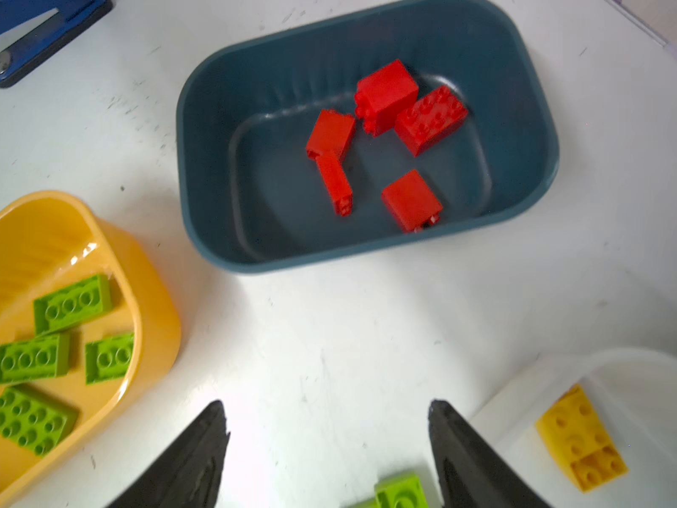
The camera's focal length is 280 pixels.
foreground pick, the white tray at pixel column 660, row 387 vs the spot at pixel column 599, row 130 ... white tray at pixel column 660, row 387
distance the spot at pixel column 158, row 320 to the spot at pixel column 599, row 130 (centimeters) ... 38
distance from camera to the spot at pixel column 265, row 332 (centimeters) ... 23
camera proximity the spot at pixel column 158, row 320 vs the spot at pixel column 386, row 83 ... spot at pixel column 158, row 320
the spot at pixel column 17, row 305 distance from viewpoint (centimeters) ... 25
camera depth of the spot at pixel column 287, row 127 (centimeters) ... 26
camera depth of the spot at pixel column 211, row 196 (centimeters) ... 22
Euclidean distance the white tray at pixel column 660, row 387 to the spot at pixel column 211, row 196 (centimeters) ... 31
